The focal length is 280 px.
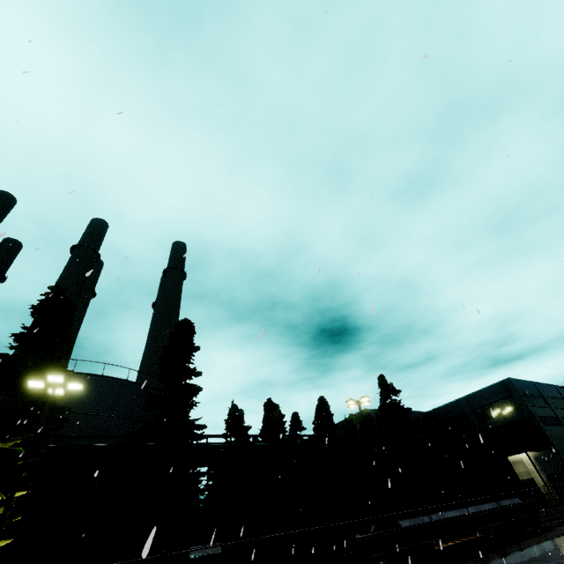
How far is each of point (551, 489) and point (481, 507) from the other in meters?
28.3

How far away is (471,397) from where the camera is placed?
158 feet

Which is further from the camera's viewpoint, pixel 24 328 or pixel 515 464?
pixel 515 464

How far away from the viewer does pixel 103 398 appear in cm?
2283

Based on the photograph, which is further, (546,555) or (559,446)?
(559,446)

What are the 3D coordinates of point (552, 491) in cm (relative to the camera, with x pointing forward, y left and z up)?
(3183, -3049, -2362)

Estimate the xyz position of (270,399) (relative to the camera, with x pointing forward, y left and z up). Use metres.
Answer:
(43.25, 1.82, -18.04)

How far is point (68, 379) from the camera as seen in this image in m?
22.2

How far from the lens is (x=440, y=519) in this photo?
532 inches

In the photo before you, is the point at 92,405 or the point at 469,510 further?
the point at 92,405

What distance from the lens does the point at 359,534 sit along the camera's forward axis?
12.0 metres

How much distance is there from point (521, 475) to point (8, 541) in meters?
48.5

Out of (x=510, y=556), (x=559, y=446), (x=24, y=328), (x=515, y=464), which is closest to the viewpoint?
(x=510, y=556)

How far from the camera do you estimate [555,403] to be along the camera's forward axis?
156 ft

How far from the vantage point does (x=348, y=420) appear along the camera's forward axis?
42.4 metres

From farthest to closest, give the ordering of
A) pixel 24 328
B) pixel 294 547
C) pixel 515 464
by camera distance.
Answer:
1. pixel 515 464
2. pixel 24 328
3. pixel 294 547

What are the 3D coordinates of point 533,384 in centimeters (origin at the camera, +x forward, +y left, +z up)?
(4747, -4235, -1728)

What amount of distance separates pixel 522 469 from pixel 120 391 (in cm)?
4636

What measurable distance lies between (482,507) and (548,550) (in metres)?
3.32

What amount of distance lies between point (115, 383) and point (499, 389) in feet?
177

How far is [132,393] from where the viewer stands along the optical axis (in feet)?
81.5

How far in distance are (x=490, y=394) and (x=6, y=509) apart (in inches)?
2268

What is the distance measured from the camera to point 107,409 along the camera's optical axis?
74.4 ft
